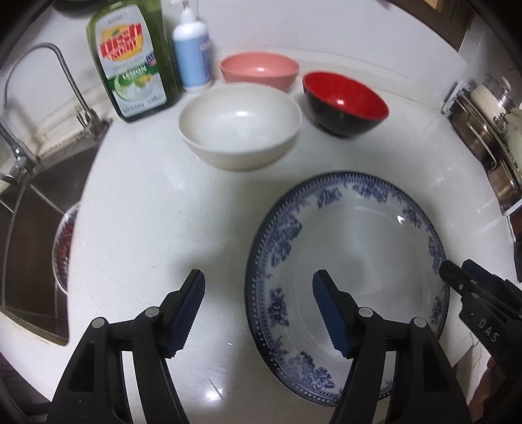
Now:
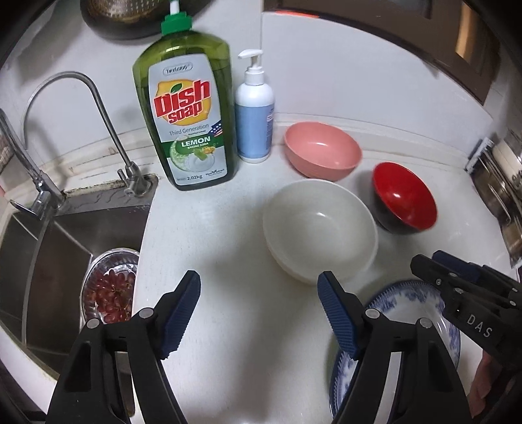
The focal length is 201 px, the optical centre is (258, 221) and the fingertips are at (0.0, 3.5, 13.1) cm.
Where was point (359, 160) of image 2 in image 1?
[296, 73]
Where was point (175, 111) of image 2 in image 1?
[115, 51]
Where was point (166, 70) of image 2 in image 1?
[107, 21]
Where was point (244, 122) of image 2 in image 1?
[182, 56]
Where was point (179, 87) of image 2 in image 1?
[117, 31]
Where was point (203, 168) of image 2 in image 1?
[143, 96]
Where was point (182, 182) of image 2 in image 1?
[128, 113]
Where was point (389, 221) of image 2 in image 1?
[330, 122]
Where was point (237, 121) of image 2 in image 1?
[175, 56]
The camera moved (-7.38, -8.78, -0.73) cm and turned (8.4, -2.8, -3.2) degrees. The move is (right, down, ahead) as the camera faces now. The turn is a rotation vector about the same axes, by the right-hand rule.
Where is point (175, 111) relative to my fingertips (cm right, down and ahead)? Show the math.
Same point in image 1: (115, 51)
Lens distortion: too large to triangulate
Depth ≈ 17.9 cm
Right of the camera ≈ -9.0 cm
Down from the camera ≈ -11.8 cm
Offset = (right, down, depth) - fingertips = (-9.0, -11.8, 17.9) - (0.0, 3.5, 13.1) = (-9.0, -15.3, 4.8) cm
Between the fingers? no
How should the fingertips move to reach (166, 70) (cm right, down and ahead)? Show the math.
Same point in image 1: (107, 21)
Lens distortion: too large to triangulate
Depth ≈ 13.7 cm
Right of the camera ≈ -8.9 cm
Down from the camera ≈ -14.5 cm
Offset = (right, down, depth) - fingertips = (-8.9, -14.5, 13.7) - (0.0, 3.5, 13.1) = (-8.9, -18.0, 0.6) cm
Between the fingers? no
